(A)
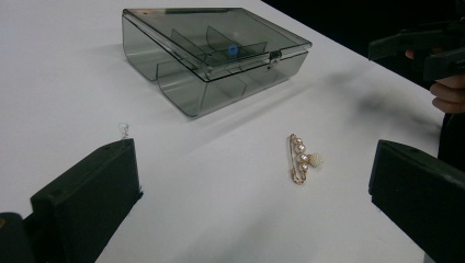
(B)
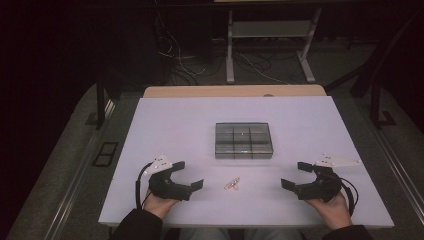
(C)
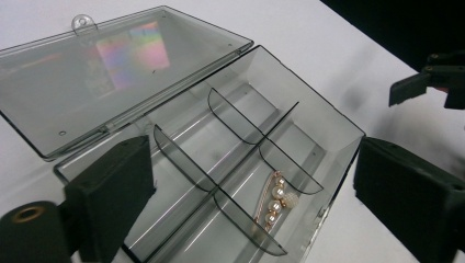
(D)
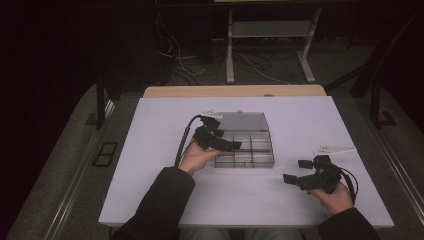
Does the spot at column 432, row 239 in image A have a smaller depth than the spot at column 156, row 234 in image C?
Yep.
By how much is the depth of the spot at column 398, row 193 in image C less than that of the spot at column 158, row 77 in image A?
5.9 inches.
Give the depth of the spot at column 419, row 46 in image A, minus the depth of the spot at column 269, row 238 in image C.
5.9 inches.
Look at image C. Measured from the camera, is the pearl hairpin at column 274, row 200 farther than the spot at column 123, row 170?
Yep.
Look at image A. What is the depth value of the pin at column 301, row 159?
8.4 inches.
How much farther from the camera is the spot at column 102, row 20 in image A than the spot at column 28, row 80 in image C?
5.0 inches.
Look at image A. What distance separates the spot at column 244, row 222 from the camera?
6.3 inches.
